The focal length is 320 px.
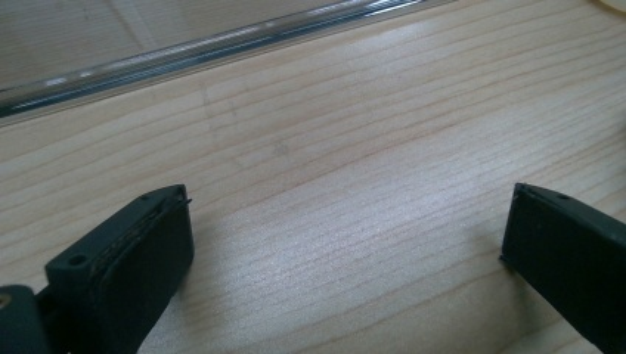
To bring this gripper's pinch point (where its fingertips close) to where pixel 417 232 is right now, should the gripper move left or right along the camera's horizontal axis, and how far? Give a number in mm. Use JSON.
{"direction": "right", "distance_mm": 22}

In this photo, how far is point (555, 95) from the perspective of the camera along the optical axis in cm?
12.2

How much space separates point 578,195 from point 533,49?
0.066 meters

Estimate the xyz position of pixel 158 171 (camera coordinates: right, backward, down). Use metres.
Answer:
(-0.052, -0.109, -0.002)

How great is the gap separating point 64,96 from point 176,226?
0.293ft

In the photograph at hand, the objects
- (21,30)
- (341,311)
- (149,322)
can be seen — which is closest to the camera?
(149,322)

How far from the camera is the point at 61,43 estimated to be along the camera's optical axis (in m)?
0.136

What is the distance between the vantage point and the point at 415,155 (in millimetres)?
111

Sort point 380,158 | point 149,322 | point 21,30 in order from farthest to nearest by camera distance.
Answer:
point 21,30 → point 380,158 → point 149,322

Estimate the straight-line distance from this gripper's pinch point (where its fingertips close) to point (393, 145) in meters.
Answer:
0.025

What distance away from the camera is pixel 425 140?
4.47 inches

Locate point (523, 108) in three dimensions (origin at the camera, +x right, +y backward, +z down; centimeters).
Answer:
(8.0, -11.9, -2.6)

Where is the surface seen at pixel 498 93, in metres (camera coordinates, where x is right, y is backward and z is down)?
(0.072, -0.122, -0.032)

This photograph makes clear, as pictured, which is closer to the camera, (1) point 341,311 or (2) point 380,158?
(1) point 341,311

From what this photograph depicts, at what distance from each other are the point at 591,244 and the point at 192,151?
11.1cm

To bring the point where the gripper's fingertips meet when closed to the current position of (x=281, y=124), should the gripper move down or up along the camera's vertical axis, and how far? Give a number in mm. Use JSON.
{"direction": "up", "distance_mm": 26}

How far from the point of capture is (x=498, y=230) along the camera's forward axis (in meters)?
0.099

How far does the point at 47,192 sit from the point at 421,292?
0.124 m

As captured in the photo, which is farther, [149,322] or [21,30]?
[21,30]

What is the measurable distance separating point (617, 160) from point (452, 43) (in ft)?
0.238

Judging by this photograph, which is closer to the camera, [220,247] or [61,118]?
[220,247]

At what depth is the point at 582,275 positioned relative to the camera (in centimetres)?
6.5

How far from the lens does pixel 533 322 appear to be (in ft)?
0.285

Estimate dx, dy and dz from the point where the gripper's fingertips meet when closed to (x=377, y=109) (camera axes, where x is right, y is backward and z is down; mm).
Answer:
(14, -7, -32)

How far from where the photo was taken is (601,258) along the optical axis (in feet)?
0.199

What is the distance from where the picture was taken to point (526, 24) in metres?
0.139

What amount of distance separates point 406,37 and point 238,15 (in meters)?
0.075
